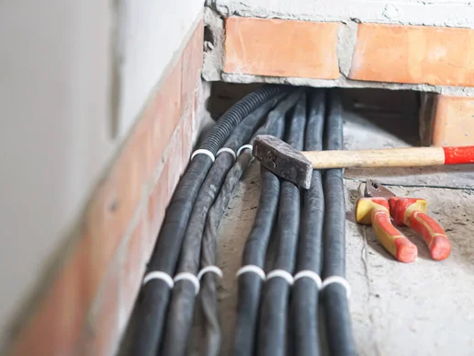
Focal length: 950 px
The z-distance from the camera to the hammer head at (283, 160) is 1.30 m.
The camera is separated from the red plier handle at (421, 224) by 1.21 m.
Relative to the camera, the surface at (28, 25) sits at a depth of 0.77 m.
